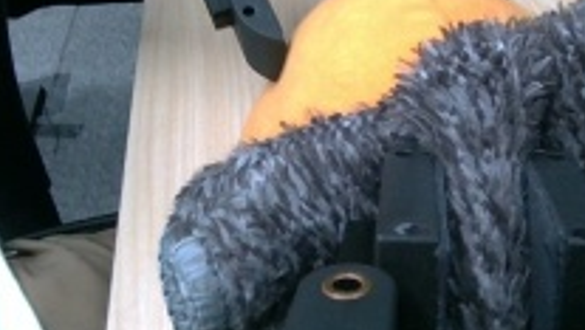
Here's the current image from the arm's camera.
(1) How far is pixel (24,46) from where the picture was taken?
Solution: I'd estimate 1696 millimetres.
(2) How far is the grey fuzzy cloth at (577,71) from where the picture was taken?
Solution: I'd estimate 84 millimetres.
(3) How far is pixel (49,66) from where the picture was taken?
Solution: I'd estimate 1614 millimetres.
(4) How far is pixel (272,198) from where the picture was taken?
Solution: I'd estimate 89 millimetres.
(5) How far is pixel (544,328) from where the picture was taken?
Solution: I'd estimate 71 millimetres.
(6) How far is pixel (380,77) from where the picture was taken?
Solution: I'd estimate 123 millimetres.
